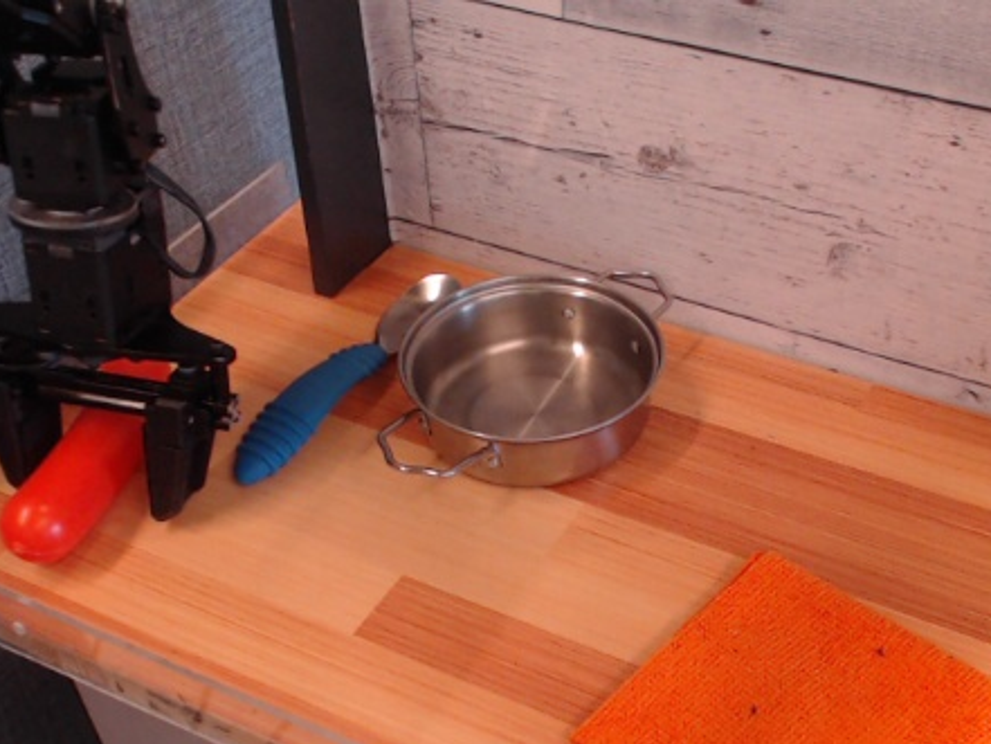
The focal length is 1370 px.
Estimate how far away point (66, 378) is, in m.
0.47
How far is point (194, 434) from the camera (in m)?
0.47
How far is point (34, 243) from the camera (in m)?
0.44
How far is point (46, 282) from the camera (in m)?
0.45
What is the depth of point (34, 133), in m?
0.42
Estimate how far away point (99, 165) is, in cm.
42.8
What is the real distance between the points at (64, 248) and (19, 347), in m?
0.06
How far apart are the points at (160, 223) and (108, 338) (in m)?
0.05
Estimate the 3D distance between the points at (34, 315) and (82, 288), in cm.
2.2
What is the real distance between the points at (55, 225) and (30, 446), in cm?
9.8
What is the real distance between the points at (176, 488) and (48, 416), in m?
0.07
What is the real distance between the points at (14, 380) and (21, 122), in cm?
9.6
